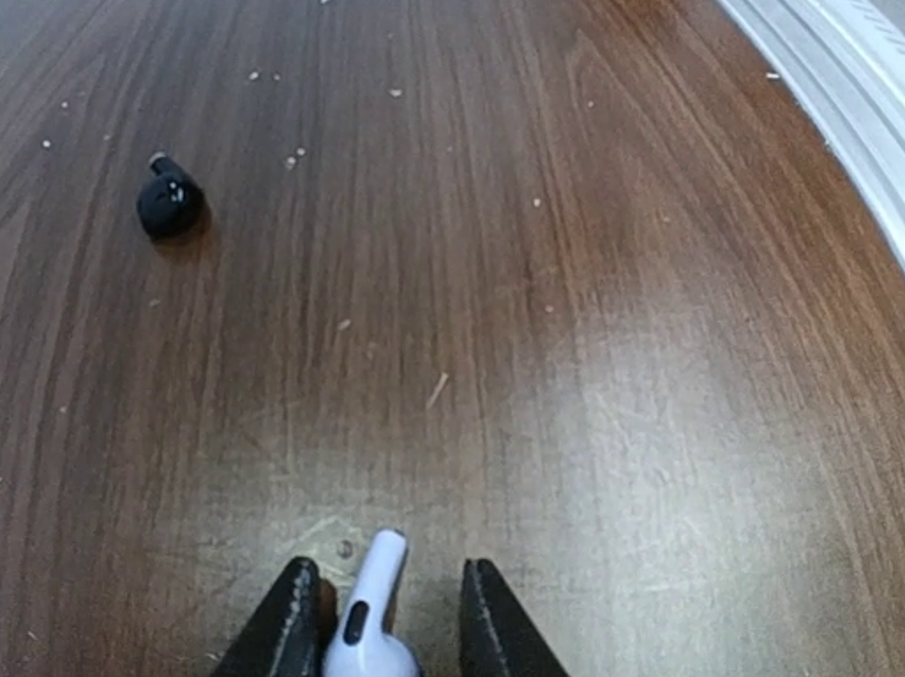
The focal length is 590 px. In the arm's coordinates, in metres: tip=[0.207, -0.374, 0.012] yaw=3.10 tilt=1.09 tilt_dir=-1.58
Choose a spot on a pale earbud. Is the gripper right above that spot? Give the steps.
Pale earbud: pixel (364, 656)
Going straight down, the gripper lands at: (392, 586)
Gap right in the image ~ -0.003 m
Gap up in the image ~ -0.013 m
Image right, in the arm's axes = (cos(yaw), sin(yaw)) = (cos(3.10), sin(3.10)) = (-0.999, 0.042)
Image up, in the arm's axes = (-sin(yaw), cos(yaw)) = (-0.042, -0.999)
Move = gap right * image right + gap up * image up = -0.003 * (-0.999, 0.042) + (-0.013) * (-0.042, -0.999) = (0.004, 0.013) m
Target = tip + move = (0.207, -0.374) + (0.004, 0.013) = (0.211, -0.361) m
Distance to move = sqrt(0.004**2 + 0.013**2) = 0.014 m
Lined up (within 0.02 m)? 0.014 < 0.02, so yes
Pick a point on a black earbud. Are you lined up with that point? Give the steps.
Black earbud: pixel (172, 200)
Going straight down, the gripper lands at: (392, 586)
Gap right in the image ~ -0.056 m
Gap up in the image ~ 0.087 m
Image right, in the arm's axes = (cos(yaw), sin(yaw)) = (cos(3.10), sin(3.10)) = (-0.999, 0.042)
Image up, in the arm's axes = (-sin(yaw), cos(yaw)) = (-0.042, -0.999)
Move = gap right * image right + gap up * image up = -0.056 * (-0.999, 0.042) + 0.087 * (-0.042, -0.999) = (0.052, -0.089) m
Target = tip + move = (0.207, -0.374) + (0.052, -0.089) = (0.259, -0.463) m
Distance to move = sqrt(0.052**2 + (-0.089)**2) = 0.103 m
Lined up (within 0.02 m)? 0.103 >= 0.02, so no
